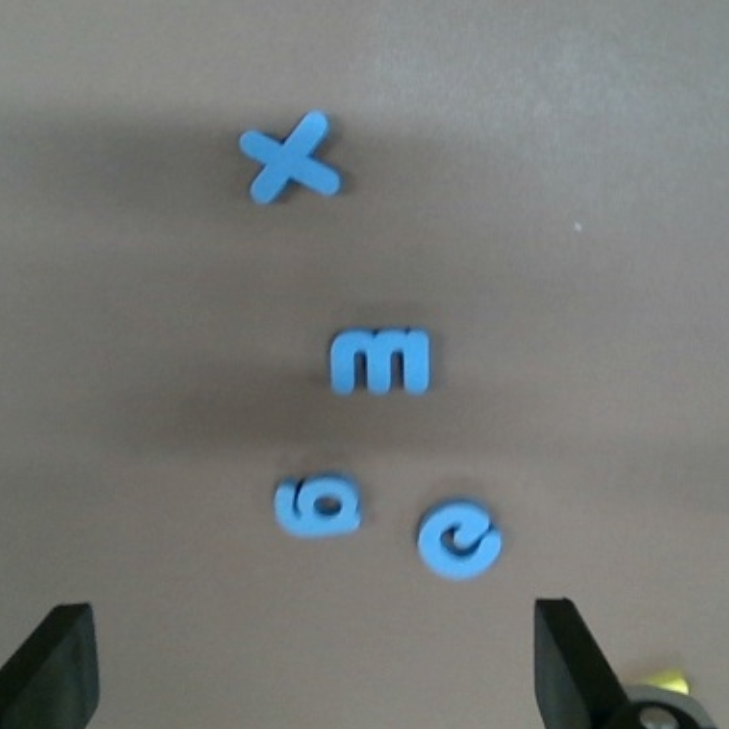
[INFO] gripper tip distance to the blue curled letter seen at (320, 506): 5.5 inches
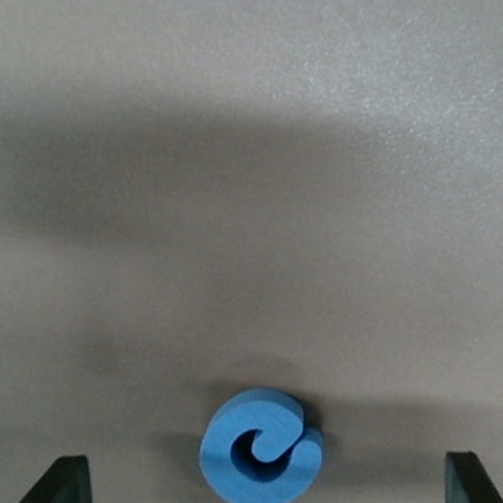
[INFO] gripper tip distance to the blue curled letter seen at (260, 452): 0.3 inches
